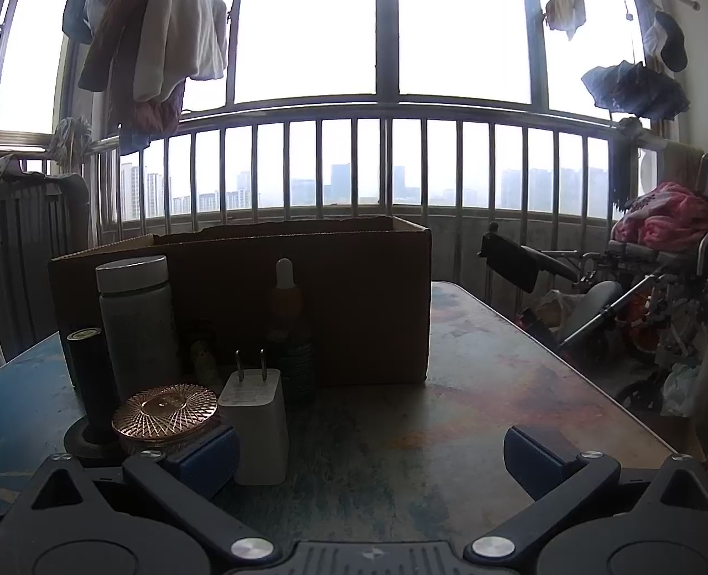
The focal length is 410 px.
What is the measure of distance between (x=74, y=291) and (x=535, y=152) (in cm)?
176.3

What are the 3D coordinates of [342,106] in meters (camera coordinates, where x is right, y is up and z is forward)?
(-0.055, 0.755, 1.608)

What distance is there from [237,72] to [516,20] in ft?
4.56

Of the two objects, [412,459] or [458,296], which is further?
[458,296]

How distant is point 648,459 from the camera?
178 millimetres

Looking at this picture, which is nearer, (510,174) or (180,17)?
(180,17)

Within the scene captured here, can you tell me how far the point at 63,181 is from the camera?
43.46 inches

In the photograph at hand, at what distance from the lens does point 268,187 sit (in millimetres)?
1754

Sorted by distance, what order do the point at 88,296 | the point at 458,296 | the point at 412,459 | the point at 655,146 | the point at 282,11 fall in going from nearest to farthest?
the point at 412,459, the point at 88,296, the point at 458,296, the point at 655,146, the point at 282,11

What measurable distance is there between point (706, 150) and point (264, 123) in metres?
2.04

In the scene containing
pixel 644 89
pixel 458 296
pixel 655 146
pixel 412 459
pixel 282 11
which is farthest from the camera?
pixel 282 11

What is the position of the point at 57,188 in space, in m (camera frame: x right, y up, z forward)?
(-0.977, 0.354, 1.082)

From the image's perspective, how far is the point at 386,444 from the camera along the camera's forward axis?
0.22 metres

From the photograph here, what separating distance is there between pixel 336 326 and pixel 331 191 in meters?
1.52

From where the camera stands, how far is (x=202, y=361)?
26.8 cm

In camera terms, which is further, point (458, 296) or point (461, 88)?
point (461, 88)

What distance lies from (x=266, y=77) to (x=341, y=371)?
73.79 inches

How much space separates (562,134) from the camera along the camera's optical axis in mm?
1569

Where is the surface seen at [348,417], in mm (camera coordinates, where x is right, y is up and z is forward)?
(-4, -83, 255)

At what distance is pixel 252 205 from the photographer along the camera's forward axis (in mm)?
1769

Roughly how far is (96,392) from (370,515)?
0.531ft

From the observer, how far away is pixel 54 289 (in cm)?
27.3

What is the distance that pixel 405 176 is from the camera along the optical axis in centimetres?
169.4
